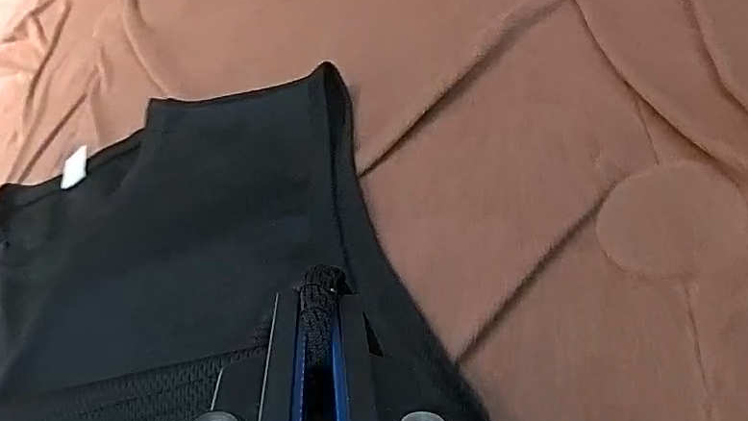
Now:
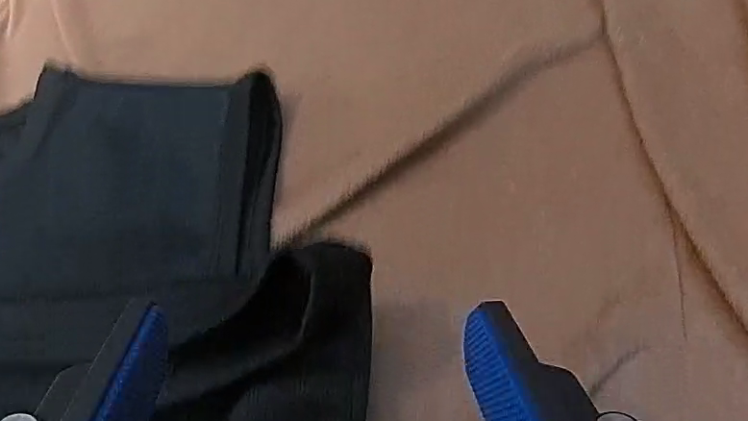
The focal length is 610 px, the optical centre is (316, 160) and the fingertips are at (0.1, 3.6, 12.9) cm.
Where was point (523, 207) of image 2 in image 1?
[526, 113]
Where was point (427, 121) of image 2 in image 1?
[449, 75]
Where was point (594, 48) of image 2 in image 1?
[564, 3]
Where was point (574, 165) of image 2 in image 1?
[558, 78]
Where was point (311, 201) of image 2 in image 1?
[376, 143]
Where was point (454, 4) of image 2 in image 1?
out of view
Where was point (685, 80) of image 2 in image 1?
[630, 7]
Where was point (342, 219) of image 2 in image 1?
[400, 151]
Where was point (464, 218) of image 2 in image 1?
[487, 130]
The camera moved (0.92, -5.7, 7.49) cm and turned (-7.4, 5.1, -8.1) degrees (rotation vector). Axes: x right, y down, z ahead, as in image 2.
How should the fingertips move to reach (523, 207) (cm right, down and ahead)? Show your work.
Match in image 1: (526, 113)
Lens distortion: small
Without the rotation = (526, 113) rotated by (7.4, -5.1, 8.1) degrees = (480, 61)
Disparity in y = 61 - 207 = -146 px
Pixels from centre = 61 - 160 = -99 px
Depth = (focal length × move down - pixels from centre × move ahead) / disparity = (610 × (-5.7) - (-99) × 7.49) / (-146) = (-3477 - (-741.51)) / (-146) = -2735.49 / (-146) = 18.7 cm
Right of the camera ≈ 6.7 cm
Down from the camera ≈ 1.5 cm
Offset = (right, down, depth) - fingertips = (6.7, 1.5, 18.7) - (0.1, 3.6, 12.9) = (6.6, -2.1, 5.8) cm
Would closing now pinch that exact spot? no
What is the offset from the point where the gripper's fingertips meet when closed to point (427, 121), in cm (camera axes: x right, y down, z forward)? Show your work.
Match in image 1: (449, 75)
Lens distortion: small
Without the rotation = (449, 75) rotated by (7.4, -5.1, 8.1) degrees = (412, 11)
Disparity in y = 11 - 121 = -110 px
Pixels from centre = 11 - 160 = -149 px
Depth = (focal length × move down - pixels from centre × move ahead) / disparity = (610 × (-5.7) - (-149) × 7.49) / (-110) = (-3477 - (-1116.01)) / (-110) = -2360.99 / (-110) = 21.5 cm
Right of the camera = (x - centre x) × depth / focal length = (427 - 316) × 21.5 / 610 = 3.9 cm
Down from the camera = (y - centre y) × depth / focal length = (121 - 160) × 21.5 / 610 = -1.4 cm
Offset = (right, down, depth) - fingertips = (3.9, -1.4, 21.5) - (0.1, 3.6, 12.9) = (3.8, -5.0, 8.6) cm
Would closing now pinch that exact spot? no
